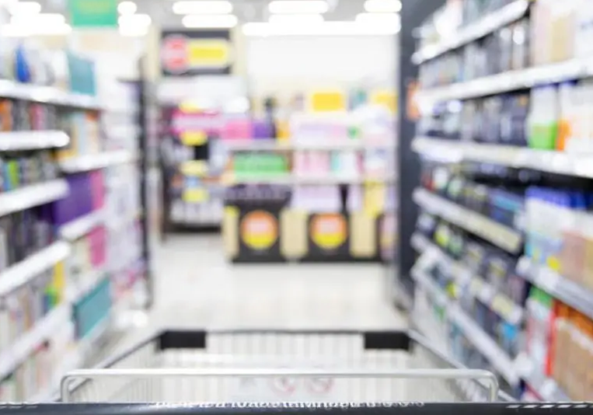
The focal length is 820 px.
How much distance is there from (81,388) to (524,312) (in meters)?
2.43

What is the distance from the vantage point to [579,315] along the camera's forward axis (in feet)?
10.3

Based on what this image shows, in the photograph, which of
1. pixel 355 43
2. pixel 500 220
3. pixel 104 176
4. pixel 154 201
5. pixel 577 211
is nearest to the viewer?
pixel 577 211

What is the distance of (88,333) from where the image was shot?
562 cm

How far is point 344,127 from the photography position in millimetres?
10155

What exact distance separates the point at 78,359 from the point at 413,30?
3821 mm

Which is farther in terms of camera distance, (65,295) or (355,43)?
(355,43)

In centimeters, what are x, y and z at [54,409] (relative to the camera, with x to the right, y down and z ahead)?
(-31, 25, 101)

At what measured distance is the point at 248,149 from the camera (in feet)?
33.4

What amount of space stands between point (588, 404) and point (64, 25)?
22048 mm

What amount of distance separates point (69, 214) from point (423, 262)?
2.58m

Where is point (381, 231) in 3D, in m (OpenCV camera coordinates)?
(1.04, 0.30, 9.97)

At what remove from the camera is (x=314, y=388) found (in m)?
1.90

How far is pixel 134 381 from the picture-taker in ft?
6.74

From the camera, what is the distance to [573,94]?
10.3ft

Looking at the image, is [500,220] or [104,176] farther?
[104,176]

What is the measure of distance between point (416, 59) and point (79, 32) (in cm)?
439

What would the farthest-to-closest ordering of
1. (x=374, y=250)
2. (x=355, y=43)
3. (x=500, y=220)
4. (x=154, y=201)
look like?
(x=355, y=43)
(x=374, y=250)
(x=154, y=201)
(x=500, y=220)

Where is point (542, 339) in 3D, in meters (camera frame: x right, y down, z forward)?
(1.02, 0.55, 3.42)

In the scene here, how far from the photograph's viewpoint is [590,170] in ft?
9.16

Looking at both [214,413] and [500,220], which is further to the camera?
[500,220]

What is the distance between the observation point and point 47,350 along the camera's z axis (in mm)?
4697

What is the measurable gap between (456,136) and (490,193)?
0.91 meters
